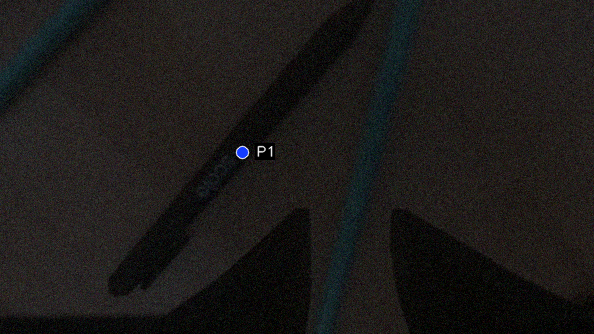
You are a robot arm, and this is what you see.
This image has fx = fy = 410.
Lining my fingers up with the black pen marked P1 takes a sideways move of three centimetres to the left.
